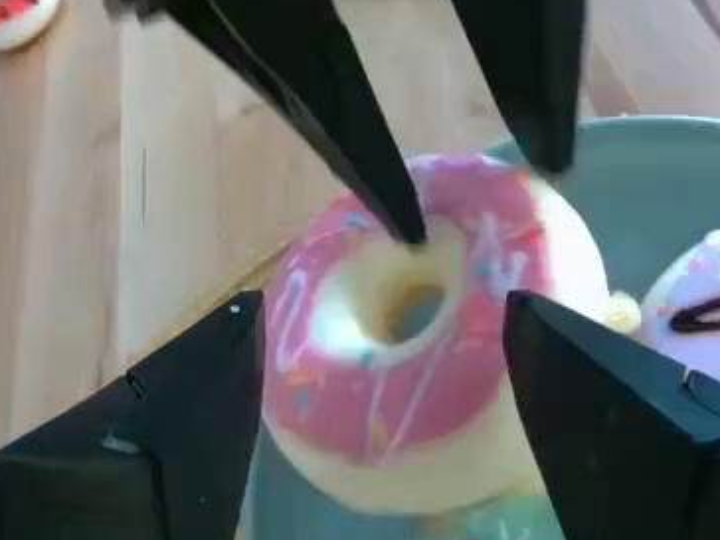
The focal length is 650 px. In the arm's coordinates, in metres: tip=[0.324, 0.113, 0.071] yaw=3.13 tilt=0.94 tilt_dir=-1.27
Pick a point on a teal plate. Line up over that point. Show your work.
Teal plate: at (671, 179)
Spot straight below the gripper: (427, 357)
Offset right in the picture ≈ 0.058 m
Offset up in the picture ≈ 0.058 m
Picture right, in the arm's axes = (cos(yaw), sin(yaw)) = (cos(3.13), sin(3.13)) = (-1.000, 0.012)
Picture up, in the arm's axes = (-sin(yaw), cos(yaw)) = (-0.012, -1.000)
Move = offset right × picture right + offset up × picture up = 0.058 × (-1.000, 0.012) + 0.058 × (-0.012, -1.000) = (-0.059, -0.057) m
Target = tip + move = (0.324, 0.113) + (-0.059, -0.057) = (0.265, 0.056) m
Length of the move = √((-0.059)² + (-0.057)²) = 0.082 m
Lined up to begin with (within 0.02 m)? 0.082 ≥ 0.02, so no
